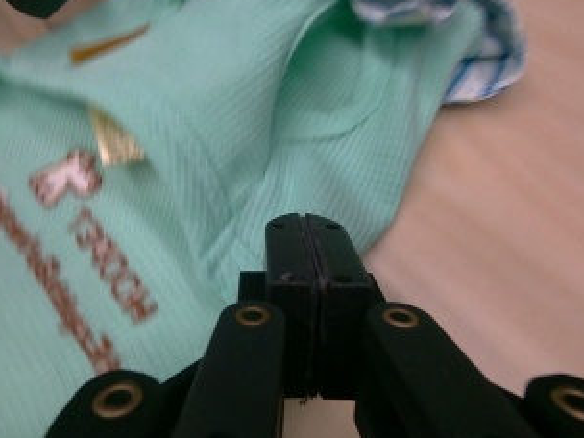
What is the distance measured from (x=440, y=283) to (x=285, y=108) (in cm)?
7.8

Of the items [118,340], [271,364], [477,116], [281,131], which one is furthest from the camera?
[477,116]

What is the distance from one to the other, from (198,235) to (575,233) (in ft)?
0.399

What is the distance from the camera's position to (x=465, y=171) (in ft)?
0.500

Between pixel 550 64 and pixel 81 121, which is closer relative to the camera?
pixel 81 121

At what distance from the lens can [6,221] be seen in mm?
137

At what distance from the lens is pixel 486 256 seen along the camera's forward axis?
0.455 ft

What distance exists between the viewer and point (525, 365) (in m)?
0.125

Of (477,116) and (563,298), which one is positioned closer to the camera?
(563,298)

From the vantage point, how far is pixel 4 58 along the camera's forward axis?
6.58 inches

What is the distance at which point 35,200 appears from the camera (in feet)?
0.465

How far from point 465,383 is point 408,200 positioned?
0.091 m

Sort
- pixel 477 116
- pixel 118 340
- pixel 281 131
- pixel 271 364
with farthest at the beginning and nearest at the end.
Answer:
pixel 477 116 → pixel 281 131 → pixel 118 340 → pixel 271 364

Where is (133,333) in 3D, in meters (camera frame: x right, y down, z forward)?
(-0.048, 0.035, 0.123)

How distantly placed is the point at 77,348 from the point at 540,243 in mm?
149

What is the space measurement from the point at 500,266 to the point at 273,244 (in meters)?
0.087

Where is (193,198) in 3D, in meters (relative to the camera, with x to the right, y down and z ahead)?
(-0.026, -0.005, 0.109)

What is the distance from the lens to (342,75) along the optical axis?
0.159 metres

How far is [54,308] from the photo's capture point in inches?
4.94

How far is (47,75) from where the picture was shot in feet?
0.512

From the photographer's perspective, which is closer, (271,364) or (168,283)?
(271,364)

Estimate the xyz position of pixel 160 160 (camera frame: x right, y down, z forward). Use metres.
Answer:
(-0.035, -0.015, 0.108)

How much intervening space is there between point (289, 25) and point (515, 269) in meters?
0.105
